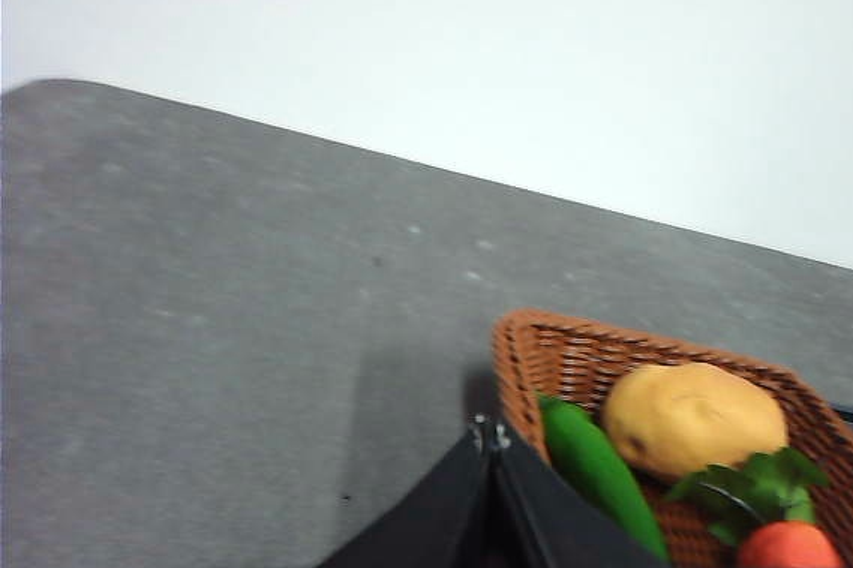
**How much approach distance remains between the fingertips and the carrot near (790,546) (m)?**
I'd say 0.115 meters.

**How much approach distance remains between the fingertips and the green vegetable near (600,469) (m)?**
I'd say 0.146 meters.

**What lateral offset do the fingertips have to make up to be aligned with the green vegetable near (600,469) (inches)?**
It's 1.9 inches to the right.

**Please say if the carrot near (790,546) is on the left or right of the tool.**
Right, as far as I can tell.

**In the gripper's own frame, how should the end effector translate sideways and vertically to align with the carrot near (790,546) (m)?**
It's 0.124 meters to the right and 0.120 meters down.

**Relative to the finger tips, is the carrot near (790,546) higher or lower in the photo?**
The carrot near (790,546) is lower in the photo.

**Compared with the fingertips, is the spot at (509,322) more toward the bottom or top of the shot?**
The spot at (509,322) is nearer the top of the shot than the fingertips.

